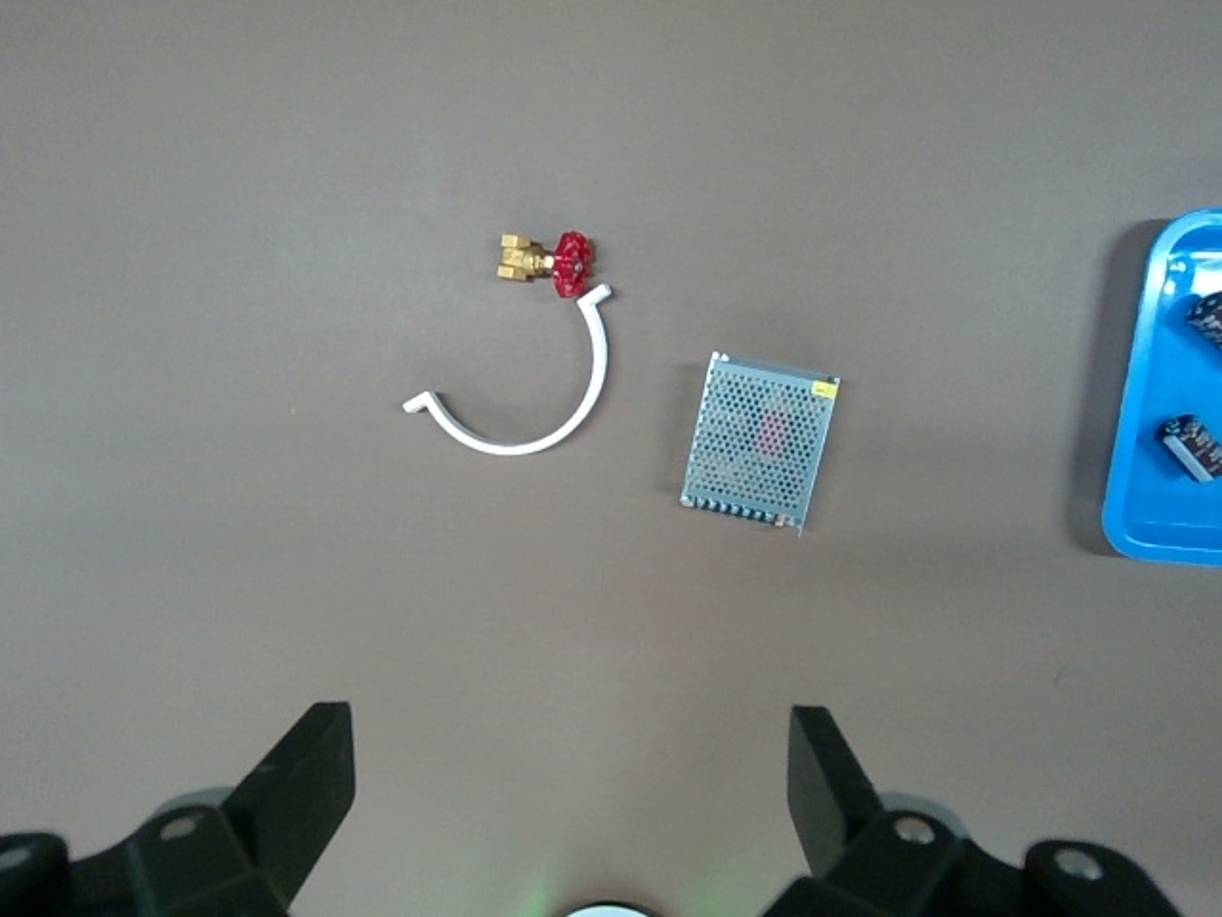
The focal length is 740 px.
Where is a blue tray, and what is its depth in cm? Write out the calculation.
Pixel: (1159, 516)
Opposite edges: (1162, 234), (1162, 560)
Size in pixels = 560 - 234 = 326 px
Real size: about 24.9 cm
Depth = focal length * real size / size in pixels = 740 * 24.9 / 326 = 56.5 cm
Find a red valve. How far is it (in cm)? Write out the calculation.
Pixel: (575, 253)
Opposite edges: (568, 297), (577, 231)
Size in pixels = sqrt((577 - 568)^2 + (297 - 231)^2) = 67 px
Real size: about 5.1 cm
Depth = focal length * real size / size in pixels = 740 * 5.1 / 67 = 56.3 cm
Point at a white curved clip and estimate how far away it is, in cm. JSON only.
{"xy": [426, 402], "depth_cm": 62.0}
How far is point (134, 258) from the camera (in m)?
0.65
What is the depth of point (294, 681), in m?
0.70
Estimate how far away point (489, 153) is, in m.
0.60
